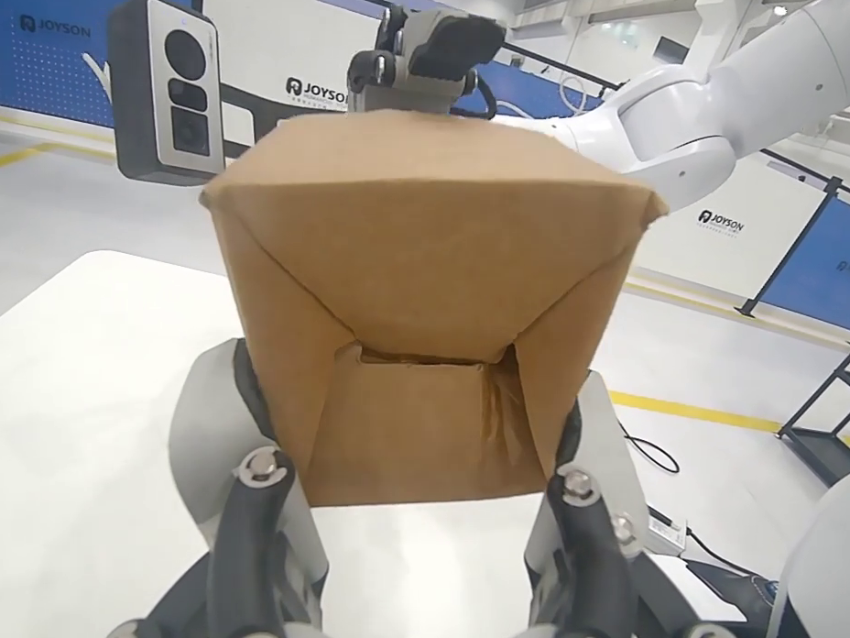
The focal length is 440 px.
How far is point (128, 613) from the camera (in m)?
0.250
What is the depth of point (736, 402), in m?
2.125
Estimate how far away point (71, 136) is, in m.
2.529
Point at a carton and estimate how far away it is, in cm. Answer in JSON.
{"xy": [421, 252], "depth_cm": 7.8}
